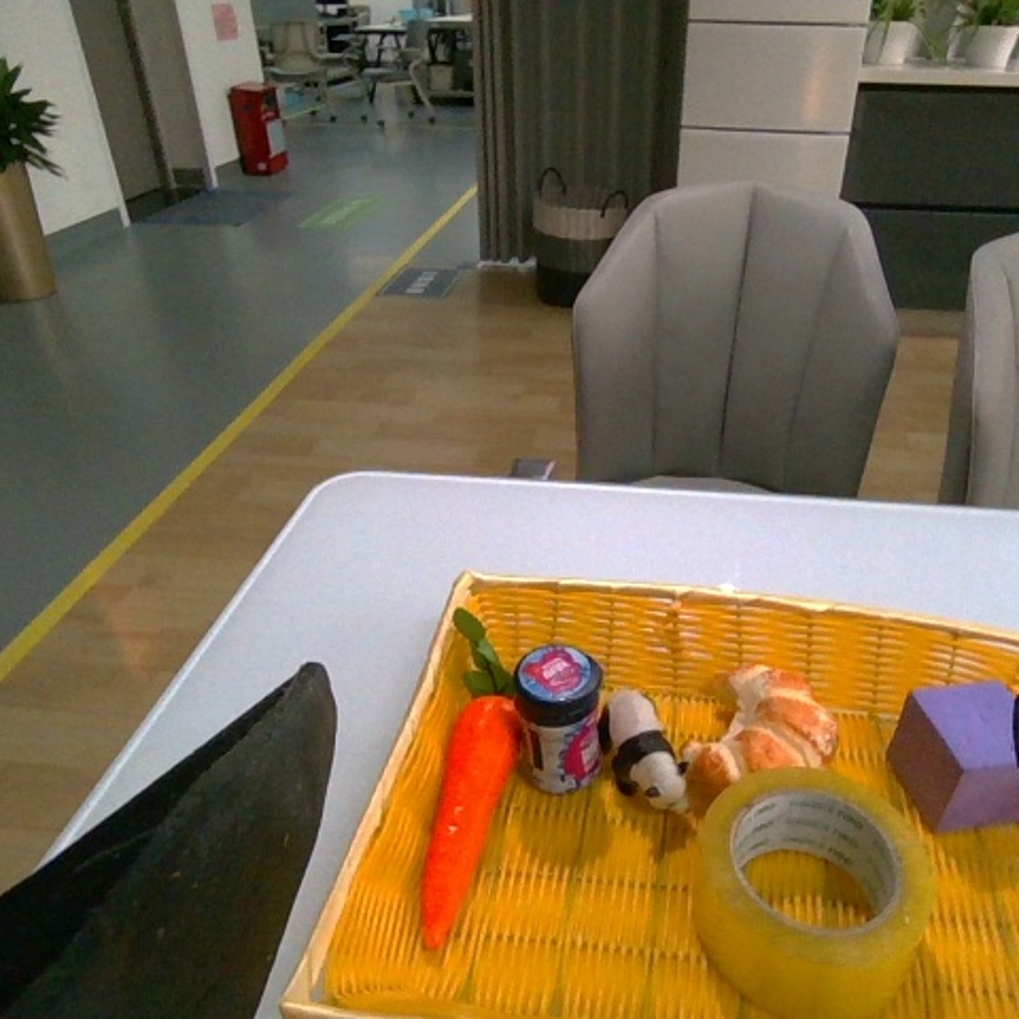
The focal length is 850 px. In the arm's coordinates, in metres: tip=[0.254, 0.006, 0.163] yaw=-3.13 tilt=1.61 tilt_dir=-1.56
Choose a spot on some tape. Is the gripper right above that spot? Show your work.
Tape: pixel (795, 966)
Where the gripper would land: below the image
Error right in the image ≈ 0.092 m
Error up in the image ≈ 0.157 m
Image right, in the arm's axes = (cos(yaw), sin(yaw)) = (cos(-3.13), sin(-3.13)) = (-1.000, -0.012)
Image up, in the arm's axes = (-sin(yaw), cos(yaw)) = (0.012, -1.000)
Move = error right × image right + error up × image up = 0.092 × (-1.000, -0.012) + 0.157 × (0.012, -1.000) = (-0.090, -0.158) m
New position = tip + move = (0.254, 0.006) + (-0.090, -0.158) = (0.164, -0.152) m
Distance to move = √((-0.090)² + (-0.158)²) = 0.182 m
Lined up (within 0.02 m)? 0.182 ≥ 0.02, so no
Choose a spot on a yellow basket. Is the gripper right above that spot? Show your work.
Yellow basket: pixel (574, 928)
Where the gripper would land: below the image
Error right in the image ≈ -0.005 m
Error up in the image ≈ 0.203 m
Image right, in the arm's axes = (cos(yaw), sin(yaw)) = (cos(-3.13), sin(-3.13)) = (-1.000, -0.012)
Image up, in the arm's axes = (-sin(yaw), cos(yaw)) = (0.012, -1.000)
Move = error right × image right + error up × image up = -0.005 × (-1.000, -0.012) + 0.203 × (0.012, -1.000) = (0.007, -0.203) m
New position = tip + move = (0.254, 0.006) + (0.007, -0.203) = (0.261, -0.197) m
Distance to move = √(0.007² + (-0.203)²) = 0.203 m
Lined up (within 0.02 m)? 0.203 ≥ 0.02, so no
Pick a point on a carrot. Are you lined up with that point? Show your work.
Carrot: pixel (485, 744)
Where the gripper would land: below the image
Error right in the image ≈ -0.057 m
Error up in the image ≈ 0.287 m
Image right, in the arm's axes = (cos(yaw), sin(yaw)) = (cos(-3.13), sin(-3.13)) = (-1.000, -0.012)
Image up, in the arm's axes = (-sin(yaw), cos(yaw)) = (0.012, -1.000)
Move = error right × image right + error up × image up = -0.057 × (-1.000, -0.012) + 0.287 × (0.012, -1.000) = (0.060, -0.286) m
New position = tip + move = (0.254, 0.006) + (0.060, -0.286) = (0.314, -0.280) m
Distance to move = √(0.060² + (-0.286)²) = 0.292 m
Lined up (within 0.02 m)? 0.292 ≥ 0.02, so no
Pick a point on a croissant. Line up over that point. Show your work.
Croissant: pixel (782, 727)
Where the gripper would land: below the image
Error right in the image ≈ 0.112 m
Error up in the image ≈ 0.294 m
Image right, in the arm's axes = (cos(yaw), sin(yaw)) = (cos(-3.13), sin(-3.13)) = (-1.000, -0.012)
Image up, in the arm's axes = (-sin(yaw), cos(yaw)) = (0.012, -1.000)
Move = error right × image right + error up × image up = 0.112 × (-1.000, -0.012) + 0.294 × (0.012, -1.000) = (-0.108, -0.295) m
New position = tip + move = (0.254, 0.006) + (-0.108, -0.295) = (0.146, -0.289) m
Distance to move = √((-0.108)² + (-0.295)²) = 0.314 m
Lined up before moving (within 0.02 m)? 0.314 ≥ 0.02, so no
